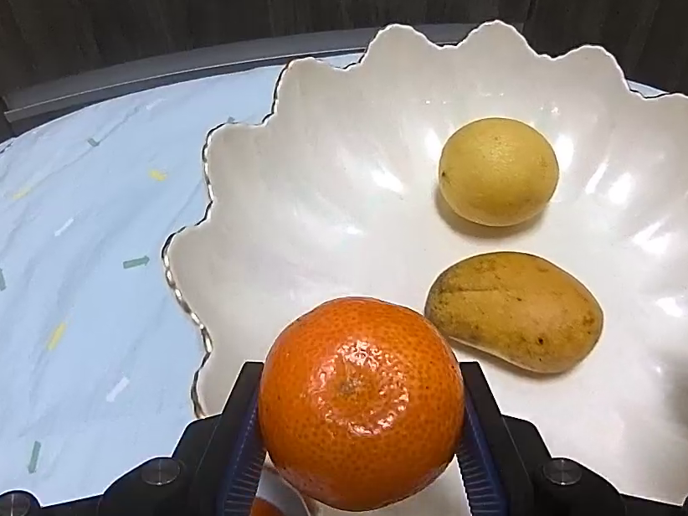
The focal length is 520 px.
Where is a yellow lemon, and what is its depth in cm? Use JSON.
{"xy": [498, 172], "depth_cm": 22.9}
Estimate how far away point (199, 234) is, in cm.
19.6
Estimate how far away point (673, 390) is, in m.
0.203
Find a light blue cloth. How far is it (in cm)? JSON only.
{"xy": [32, 304], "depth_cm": 23.9}
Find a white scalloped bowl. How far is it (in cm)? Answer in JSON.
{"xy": [685, 262], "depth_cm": 23.8}
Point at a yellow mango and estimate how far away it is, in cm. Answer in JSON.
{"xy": [515, 312], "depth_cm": 20.0}
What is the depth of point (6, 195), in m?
0.285
